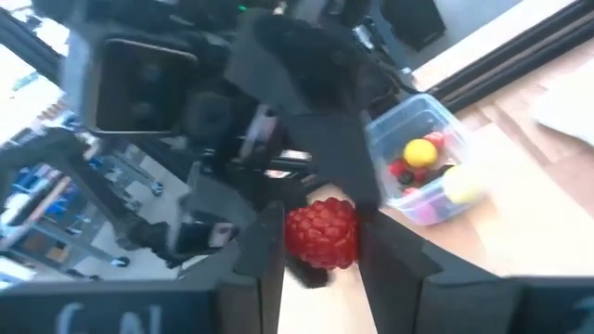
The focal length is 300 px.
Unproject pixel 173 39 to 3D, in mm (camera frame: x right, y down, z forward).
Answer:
(-56, -56, 134)

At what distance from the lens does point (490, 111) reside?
1.466 feet

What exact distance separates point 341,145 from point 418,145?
1.235ft

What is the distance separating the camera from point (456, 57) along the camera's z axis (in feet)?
1.880

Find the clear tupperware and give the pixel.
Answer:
[422, 162]

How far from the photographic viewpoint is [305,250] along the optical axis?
87mm

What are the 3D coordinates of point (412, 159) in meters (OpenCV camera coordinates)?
(0.167, -0.010, 0.439)

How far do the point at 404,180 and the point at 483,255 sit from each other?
14.3cm

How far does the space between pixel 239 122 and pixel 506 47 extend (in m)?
0.509

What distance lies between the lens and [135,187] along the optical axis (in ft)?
12.233

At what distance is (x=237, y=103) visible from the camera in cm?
15.3

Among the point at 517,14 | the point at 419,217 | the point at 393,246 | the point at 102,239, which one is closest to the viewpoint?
the point at 393,246

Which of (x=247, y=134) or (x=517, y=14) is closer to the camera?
(x=247, y=134)

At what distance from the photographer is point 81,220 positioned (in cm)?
301.7

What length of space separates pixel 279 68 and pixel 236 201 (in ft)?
0.198

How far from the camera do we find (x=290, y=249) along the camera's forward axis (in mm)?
90

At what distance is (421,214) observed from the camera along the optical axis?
36.5 centimetres

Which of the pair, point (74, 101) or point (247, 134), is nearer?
point (74, 101)
